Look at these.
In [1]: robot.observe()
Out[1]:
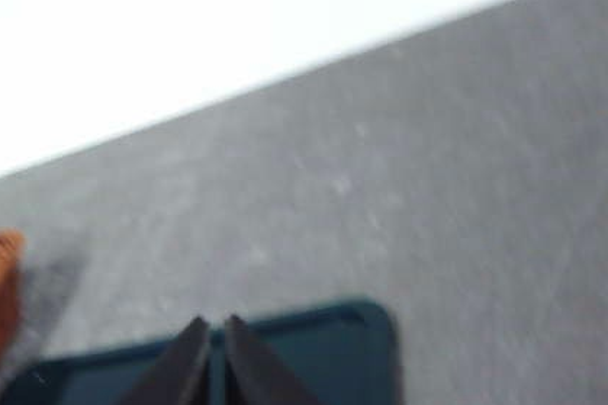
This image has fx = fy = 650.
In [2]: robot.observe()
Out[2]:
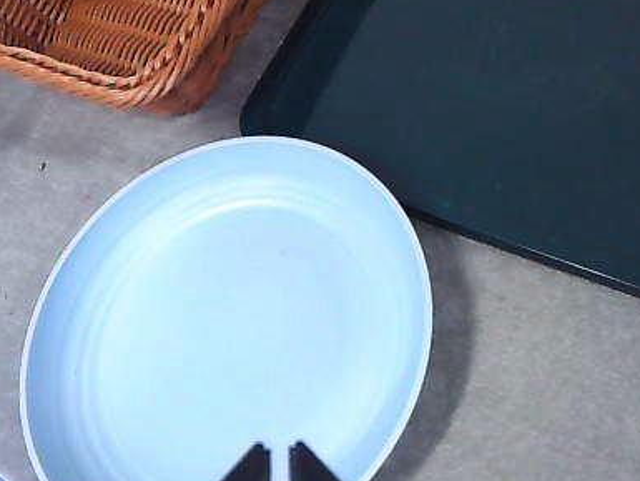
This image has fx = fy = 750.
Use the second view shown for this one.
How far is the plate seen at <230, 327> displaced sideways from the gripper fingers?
I'd say 2.2 cm to the left.

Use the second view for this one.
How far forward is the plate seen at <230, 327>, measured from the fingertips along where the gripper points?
21.9 cm or so.

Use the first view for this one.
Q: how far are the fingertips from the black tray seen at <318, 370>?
Distance is 24.5 cm.

